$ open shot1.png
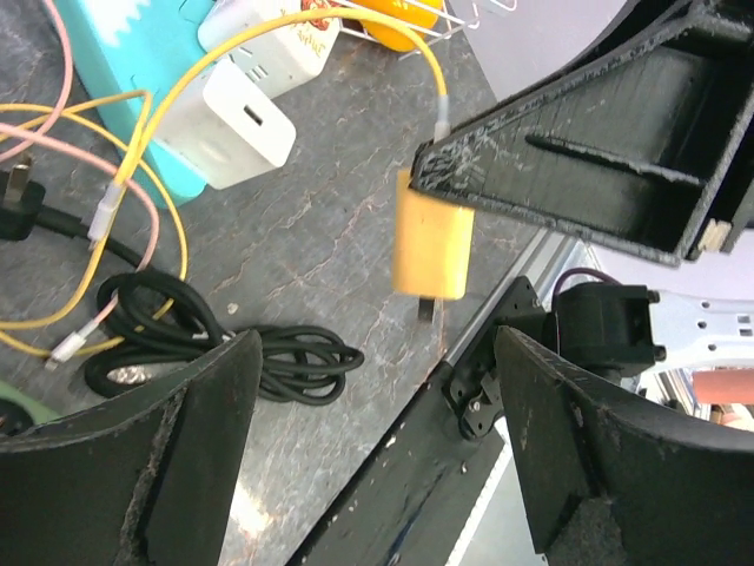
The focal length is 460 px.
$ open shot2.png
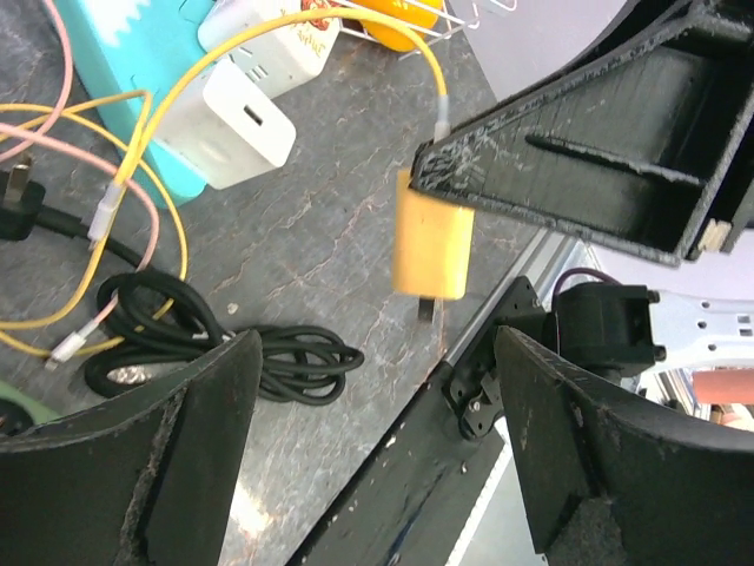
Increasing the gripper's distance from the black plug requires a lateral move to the right.
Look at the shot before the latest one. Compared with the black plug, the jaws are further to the right in the image.
